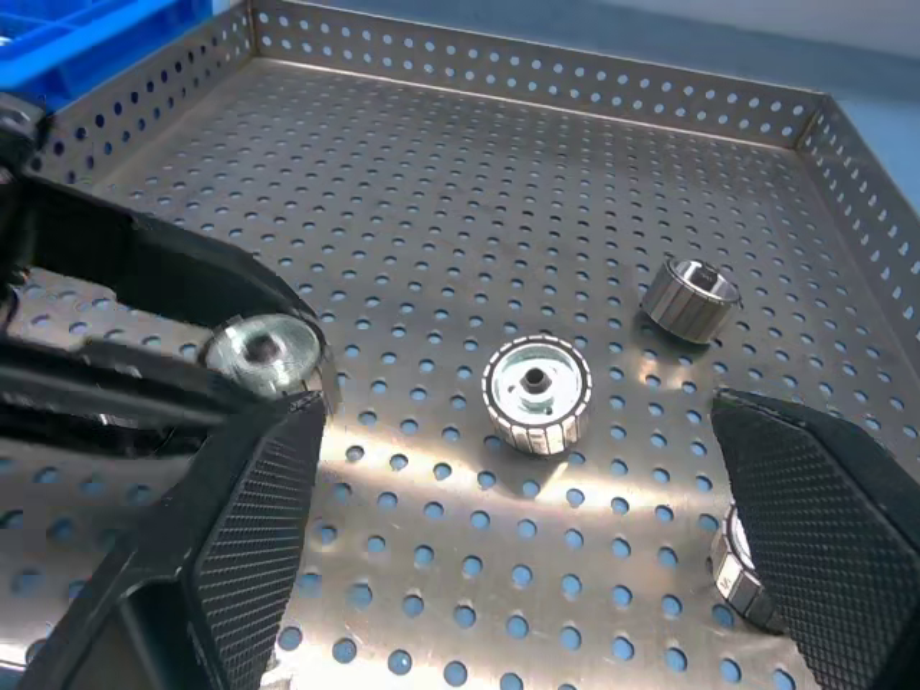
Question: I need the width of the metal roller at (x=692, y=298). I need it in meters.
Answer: about 0.035 metres

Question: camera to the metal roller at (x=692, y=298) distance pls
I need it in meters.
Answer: about 0.237 metres

